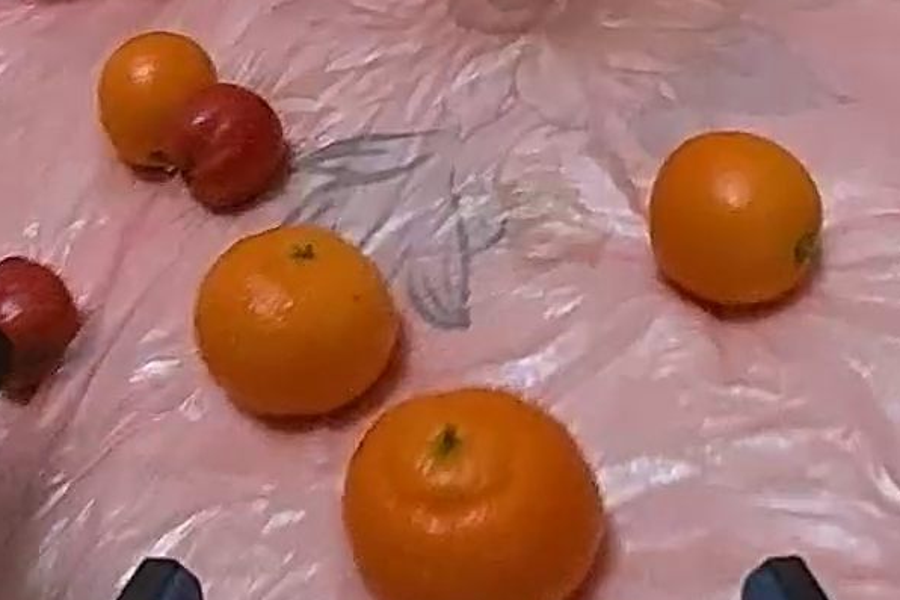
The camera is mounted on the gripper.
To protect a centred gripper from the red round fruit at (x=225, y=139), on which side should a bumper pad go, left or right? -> Left
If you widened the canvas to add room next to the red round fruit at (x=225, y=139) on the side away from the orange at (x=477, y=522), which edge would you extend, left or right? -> Left
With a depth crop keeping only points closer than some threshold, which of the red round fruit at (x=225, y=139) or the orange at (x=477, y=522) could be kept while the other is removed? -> The orange
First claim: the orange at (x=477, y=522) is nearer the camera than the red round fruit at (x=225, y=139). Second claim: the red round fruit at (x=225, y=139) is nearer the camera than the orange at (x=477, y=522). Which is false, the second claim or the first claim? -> The second claim
